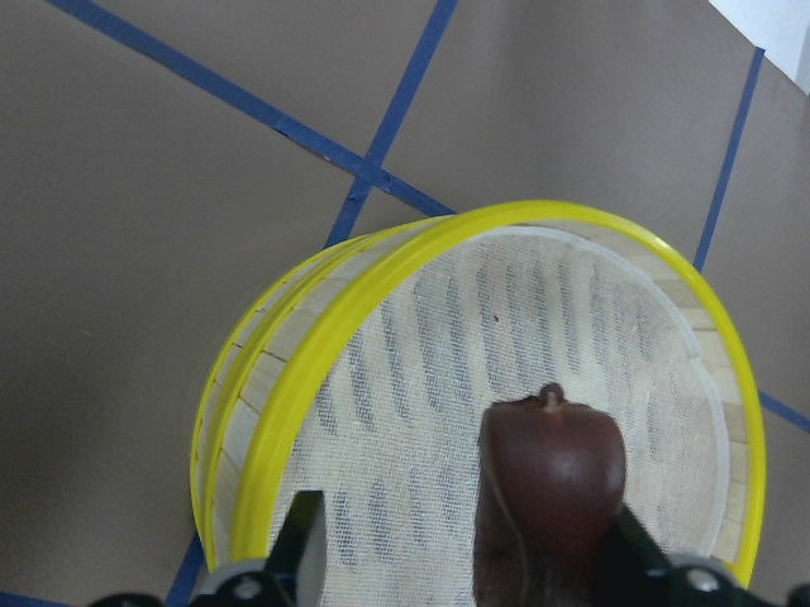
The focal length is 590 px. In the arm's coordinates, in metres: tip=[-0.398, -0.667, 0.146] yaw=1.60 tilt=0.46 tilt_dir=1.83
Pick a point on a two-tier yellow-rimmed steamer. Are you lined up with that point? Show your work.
Two-tier yellow-rimmed steamer: at (352, 382)
Spot straight below the gripper: (373, 463)
Error right in the picture ≈ -0.009 m
Error up in the picture ≈ 0.030 m
Picture right, in the arm's axes = (cos(yaw), sin(yaw)) = (cos(1.60), sin(1.60)) = (-0.029, 1.000)
Picture up, in the arm's axes = (-sin(yaw), cos(yaw)) = (-1.000, -0.029)
Move = error right × picture right + error up × picture up = -0.009 × (-0.029, 1.000) + 0.030 × (-1.000, -0.029) = (-0.030, -0.010) m
Goal = tip + move = (-0.398, -0.667) + (-0.030, -0.010) = (-0.428, -0.677) m
Length of the move = √((-0.030)² + (-0.010)²) = 0.032 m
Lined up (within 0.02 m)? 0.032 ≥ 0.02, so no
